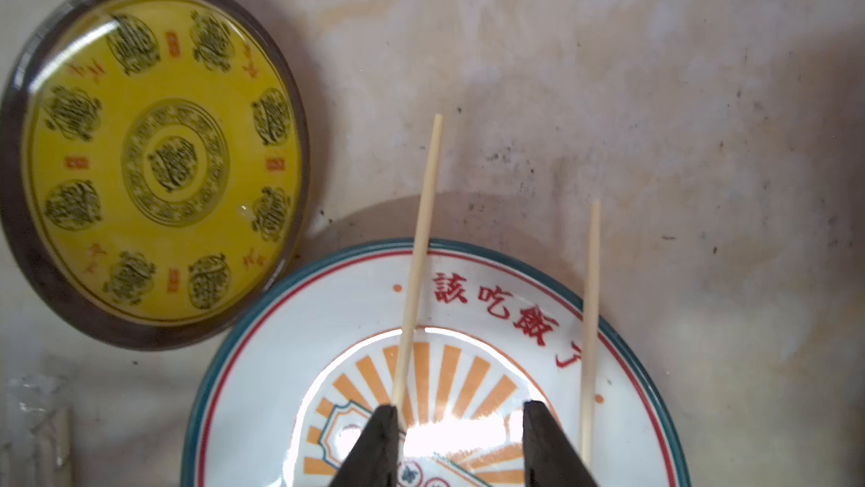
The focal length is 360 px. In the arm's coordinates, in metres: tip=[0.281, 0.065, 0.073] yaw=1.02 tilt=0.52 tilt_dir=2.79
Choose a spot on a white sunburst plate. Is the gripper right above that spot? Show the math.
White sunburst plate: pixel (271, 357)
Where the gripper would land: (474, 360)
Offset right in the picture ≈ -0.091 m
Offset up in the picture ≈ -0.001 m
Picture right, in the arm's axes = (cos(yaw), sin(yaw)) = (cos(1.02), sin(1.02)) = (0.523, 0.852)
Picture up, in the arm's axes = (-sin(yaw), cos(yaw)) = (-0.852, 0.523)
Move = offset right × picture right + offset up × picture up = -0.091 × (0.523, 0.852) + (-0.001) × (-0.852, 0.523) = (-0.047, -0.078) m
New position = tip + move = (0.281, 0.065) + (-0.047, -0.078) = (0.234, -0.013) m
Length of the move = √((-0.047)² + (-0.078)²) = 0.091 m
Lined up (within 0.02 m)? 0.091 ≥ 0.02, so no
